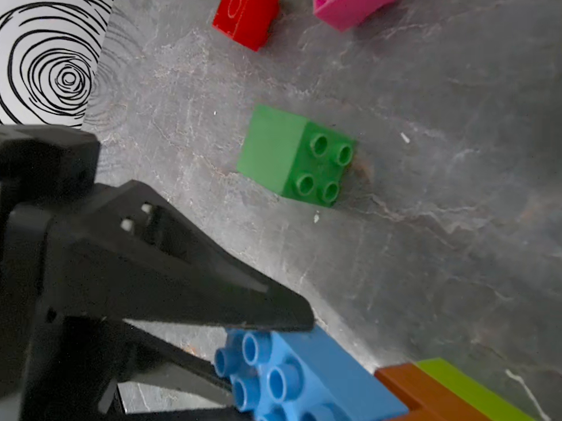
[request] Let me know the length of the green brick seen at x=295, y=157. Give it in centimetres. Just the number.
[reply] 4.8
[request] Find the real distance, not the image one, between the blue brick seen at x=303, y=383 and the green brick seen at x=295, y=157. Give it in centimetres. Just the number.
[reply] 8.6
